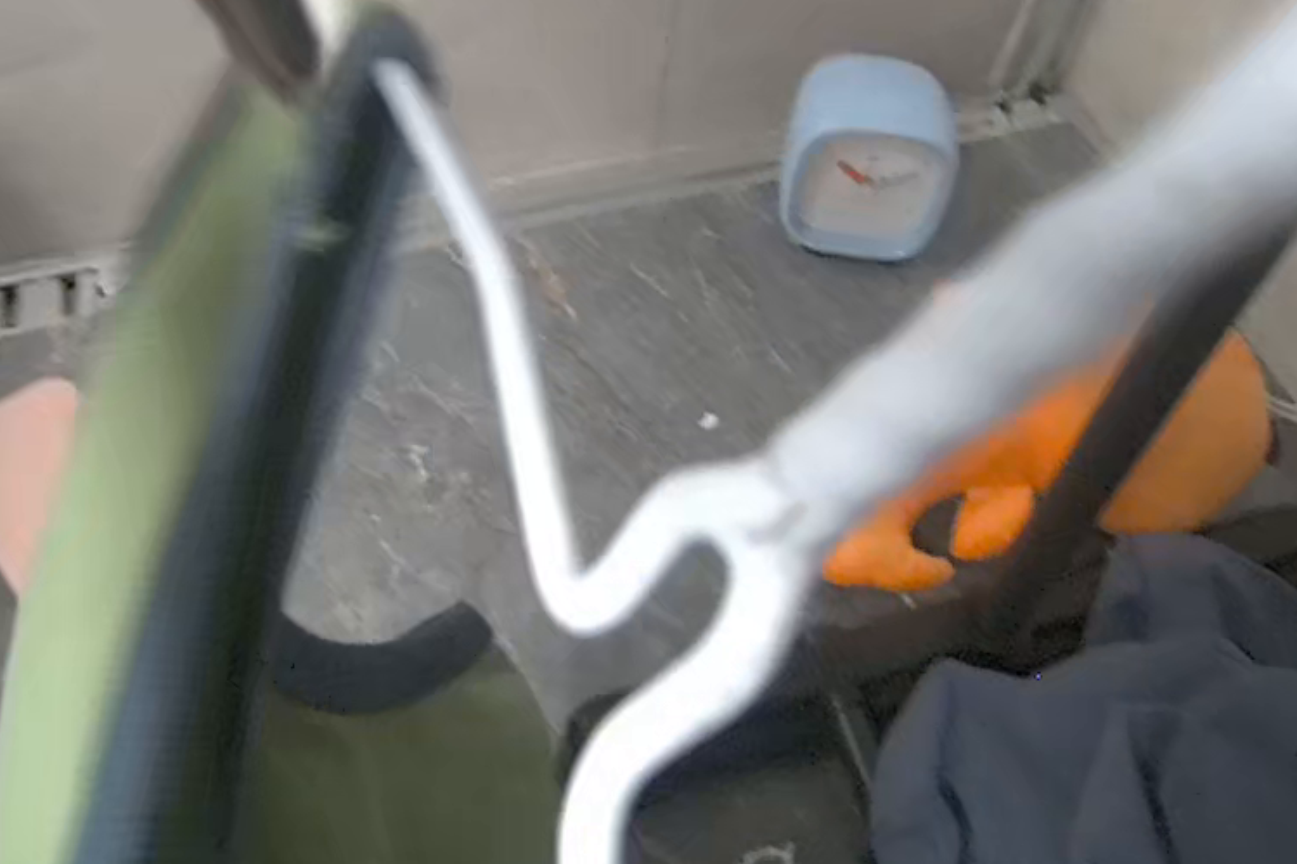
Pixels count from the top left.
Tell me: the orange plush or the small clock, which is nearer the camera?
The orange plush
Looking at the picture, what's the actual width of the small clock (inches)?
3.6 inches
